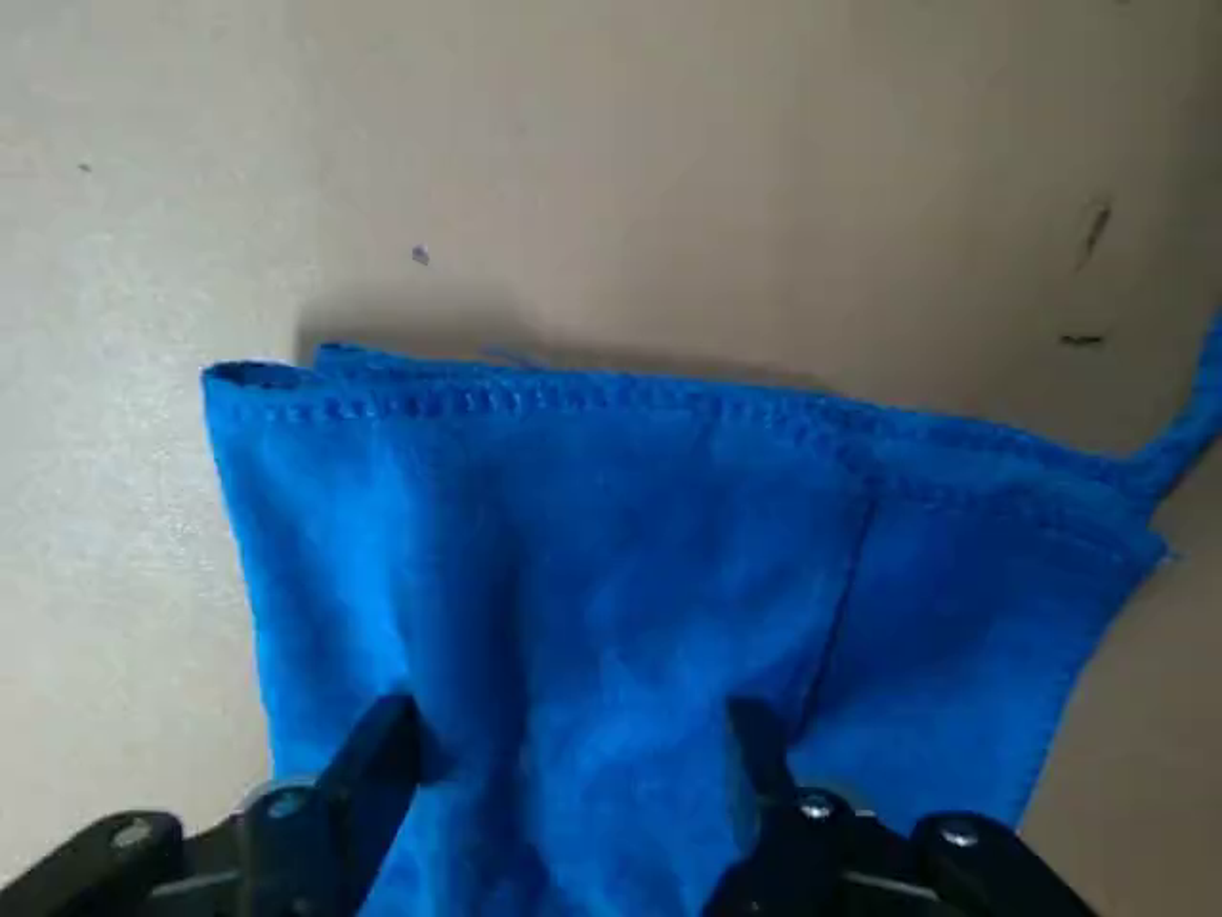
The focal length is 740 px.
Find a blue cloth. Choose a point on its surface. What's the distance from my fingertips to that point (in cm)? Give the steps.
Where the fingertips would meet: at (573, 721), depth ≈ 15.6 cm
Blue cloth: at (579, 558), depth ≈ 14.0 cm
Forward = object depth - fingertip depth = 14.0 - 15.6 = -1.6 cm
Right of the fingertips ≈ 0.2 cm
Down from the fingertips ≈ -3.6 cm
Total distance = sqrt(forward^2 + right^2 + down^2) = sqrt((-1.6)^2 + 0.2^2 + (-3.6)^2) = 3.9 cm
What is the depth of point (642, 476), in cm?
13.4
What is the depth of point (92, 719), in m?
0.168
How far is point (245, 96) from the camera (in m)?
0.124
